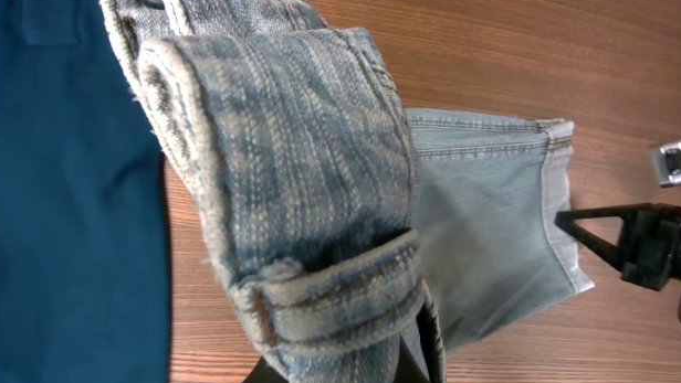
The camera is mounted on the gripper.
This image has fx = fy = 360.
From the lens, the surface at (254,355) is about 0.347 m away.
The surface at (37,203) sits 0.281 m from the camera.
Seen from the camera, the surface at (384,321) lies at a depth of 0.067 m.
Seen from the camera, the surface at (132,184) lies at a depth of 0.305 m.
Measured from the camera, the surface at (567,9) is 0.404 m away.
